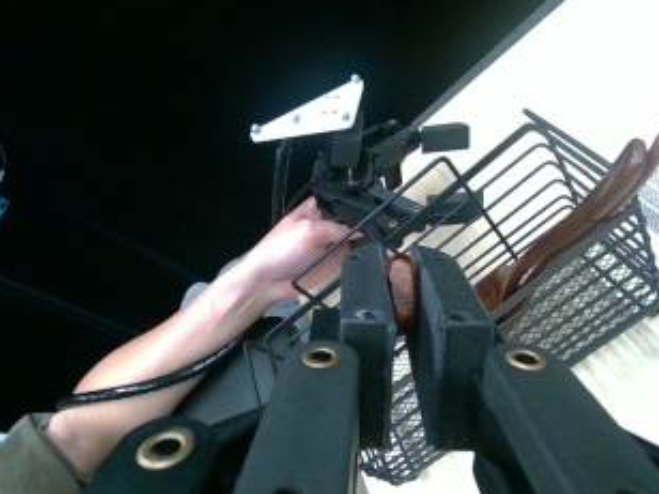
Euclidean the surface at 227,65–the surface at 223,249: 545mm
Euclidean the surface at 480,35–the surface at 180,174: 762mm
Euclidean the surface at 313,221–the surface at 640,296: 231mm
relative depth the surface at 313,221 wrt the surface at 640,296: 105mm
